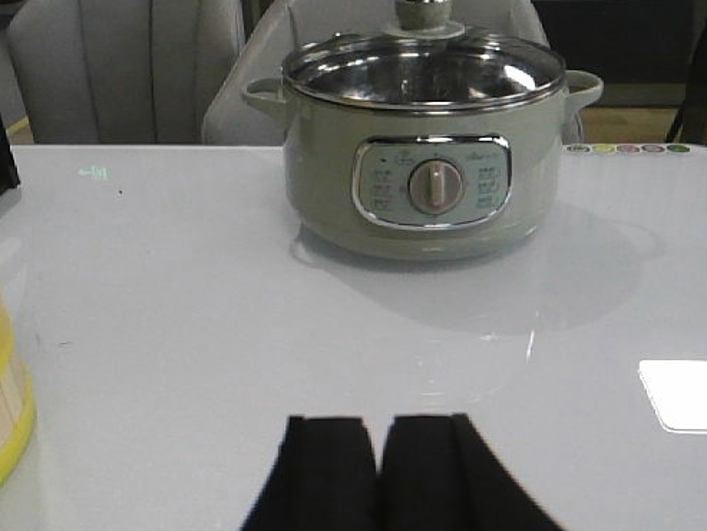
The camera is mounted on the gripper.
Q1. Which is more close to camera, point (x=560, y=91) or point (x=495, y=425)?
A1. point (x=495, y=425)

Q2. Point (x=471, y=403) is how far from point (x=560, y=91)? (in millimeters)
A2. 269 mm

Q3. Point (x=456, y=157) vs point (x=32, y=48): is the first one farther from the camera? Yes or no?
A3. no

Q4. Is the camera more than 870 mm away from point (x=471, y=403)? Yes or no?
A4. no

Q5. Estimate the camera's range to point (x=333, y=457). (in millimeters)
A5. 103 mm

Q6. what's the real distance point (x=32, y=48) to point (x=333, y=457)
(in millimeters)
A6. 1481 mm

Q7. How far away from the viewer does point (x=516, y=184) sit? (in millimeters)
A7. 550 mm

